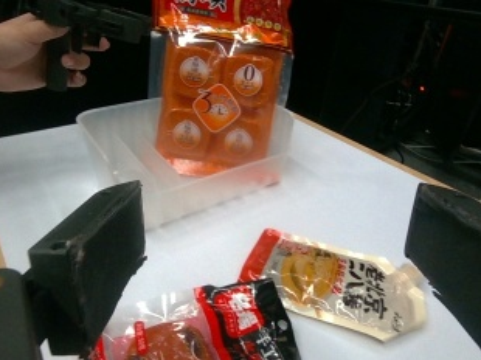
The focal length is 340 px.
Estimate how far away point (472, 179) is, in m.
1.714
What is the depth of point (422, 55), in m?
1.768
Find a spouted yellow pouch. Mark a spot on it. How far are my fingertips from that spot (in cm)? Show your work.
Where the fingertips would meet: at (267, 211), depth ≈ 11.2 cm
Spouted yellow pouch: at (342, 286), depth ≈ 29.4 cm
Forward = object depth − fingertip depth = 29.4 − 11.2 = 18.2 cm
Right of the fingertips ≈ 8.0 cm
Down from the fingertips ≈ 7.9 cm
Total distance = √(forward² + right² + down²) = √(18.2² + 8.0² + 7.9²) = 21.4 cm
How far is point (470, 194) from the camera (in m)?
1.601
